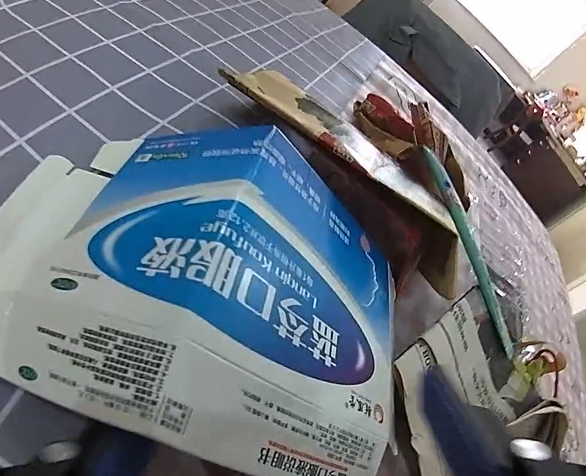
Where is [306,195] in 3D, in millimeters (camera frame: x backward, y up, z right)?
(-148, 16, 5)

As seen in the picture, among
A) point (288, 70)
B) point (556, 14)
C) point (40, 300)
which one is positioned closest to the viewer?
point (40, 300)

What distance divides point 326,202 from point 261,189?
3.9cm

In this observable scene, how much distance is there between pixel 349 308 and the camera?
142 millimetres

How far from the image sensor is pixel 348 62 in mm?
411

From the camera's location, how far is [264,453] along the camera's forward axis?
0.093 m

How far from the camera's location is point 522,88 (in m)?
4.069

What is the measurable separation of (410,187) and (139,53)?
0.598 ft

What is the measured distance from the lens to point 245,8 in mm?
351

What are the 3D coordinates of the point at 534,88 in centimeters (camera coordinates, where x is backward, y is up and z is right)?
(-402.5, 192.6, 298.9)

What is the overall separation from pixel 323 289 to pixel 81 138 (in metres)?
0.128

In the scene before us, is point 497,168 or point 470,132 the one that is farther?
point 470,132

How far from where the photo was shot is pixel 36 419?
0.094m

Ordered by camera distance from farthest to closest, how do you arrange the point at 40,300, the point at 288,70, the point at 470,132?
the point at 470,132 > the point at 288,70 > the point at 40,300

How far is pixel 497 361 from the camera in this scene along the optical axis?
0.710 ft

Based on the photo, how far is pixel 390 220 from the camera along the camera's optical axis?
19.2 cm

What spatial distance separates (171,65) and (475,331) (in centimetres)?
24.7

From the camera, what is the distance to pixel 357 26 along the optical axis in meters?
0.956

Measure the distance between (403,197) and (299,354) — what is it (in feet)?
0.337

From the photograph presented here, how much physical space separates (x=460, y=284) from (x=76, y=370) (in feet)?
0.891

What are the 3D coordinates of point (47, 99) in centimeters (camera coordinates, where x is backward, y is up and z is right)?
(-15.9, 7.0, -12.0)

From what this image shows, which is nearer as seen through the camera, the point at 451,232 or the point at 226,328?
the point at 226,328
